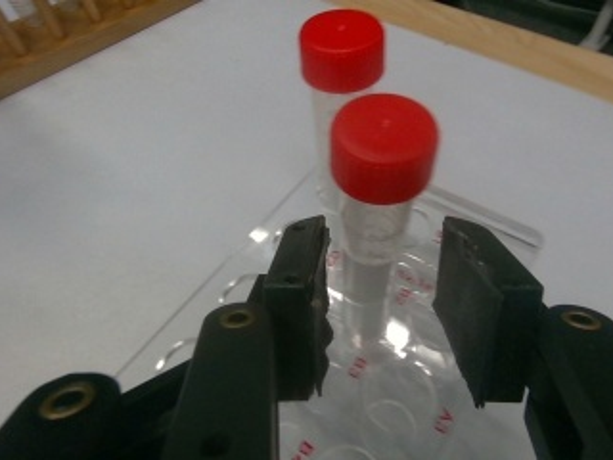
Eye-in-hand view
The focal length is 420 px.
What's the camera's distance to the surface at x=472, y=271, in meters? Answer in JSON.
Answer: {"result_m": 0.080}
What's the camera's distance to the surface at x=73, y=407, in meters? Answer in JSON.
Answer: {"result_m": 0.057}
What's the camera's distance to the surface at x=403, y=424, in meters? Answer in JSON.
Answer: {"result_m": 0.159}
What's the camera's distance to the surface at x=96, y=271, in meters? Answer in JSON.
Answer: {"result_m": 0.218}
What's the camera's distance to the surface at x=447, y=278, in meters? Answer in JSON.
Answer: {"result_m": 0.094}
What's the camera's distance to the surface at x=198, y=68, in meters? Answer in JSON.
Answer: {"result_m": 0.323}
